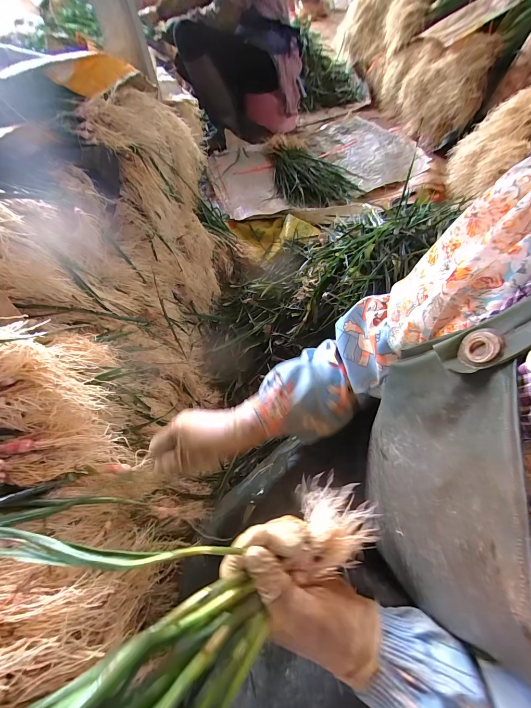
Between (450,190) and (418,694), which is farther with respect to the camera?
(450,190)

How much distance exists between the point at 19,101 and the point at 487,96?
1.843 m

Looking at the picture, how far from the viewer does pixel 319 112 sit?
1.906 metres

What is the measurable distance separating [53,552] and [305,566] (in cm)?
18.0

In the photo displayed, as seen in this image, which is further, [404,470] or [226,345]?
[226,345]

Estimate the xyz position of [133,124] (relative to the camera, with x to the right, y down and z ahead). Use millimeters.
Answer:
(-273, -476, 606)

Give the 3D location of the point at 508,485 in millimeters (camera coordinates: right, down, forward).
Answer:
(124, 67, 149)

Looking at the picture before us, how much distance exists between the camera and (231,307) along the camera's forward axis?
3.276 feet

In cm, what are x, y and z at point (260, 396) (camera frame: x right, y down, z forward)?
(-0.6, 5.4, 36.8)

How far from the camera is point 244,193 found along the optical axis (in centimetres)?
127.3

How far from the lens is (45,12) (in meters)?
1.363

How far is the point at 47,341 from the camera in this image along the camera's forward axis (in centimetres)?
41.5

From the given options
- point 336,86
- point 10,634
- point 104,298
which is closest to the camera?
point 10,634

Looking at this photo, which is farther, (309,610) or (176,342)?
(176,342)

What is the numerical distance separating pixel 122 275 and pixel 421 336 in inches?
22.94

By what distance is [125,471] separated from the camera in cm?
34.0

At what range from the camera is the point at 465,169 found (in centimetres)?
120.2

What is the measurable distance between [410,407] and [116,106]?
2.518 feet

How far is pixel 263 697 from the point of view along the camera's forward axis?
258 mm

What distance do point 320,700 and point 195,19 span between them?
6.727 feet

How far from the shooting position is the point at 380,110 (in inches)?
75.00

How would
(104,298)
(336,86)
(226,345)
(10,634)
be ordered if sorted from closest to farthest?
(10,634) → (104,298) → (226,345) → (336,86)

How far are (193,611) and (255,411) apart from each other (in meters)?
0.186
